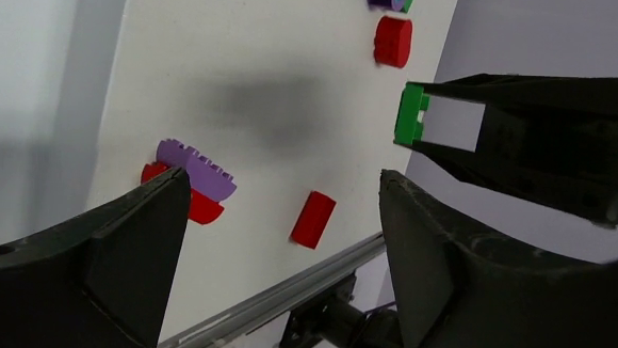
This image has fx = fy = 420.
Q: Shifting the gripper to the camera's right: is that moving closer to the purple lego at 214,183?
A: no
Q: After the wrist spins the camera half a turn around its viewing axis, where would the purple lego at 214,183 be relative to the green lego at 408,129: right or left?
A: right
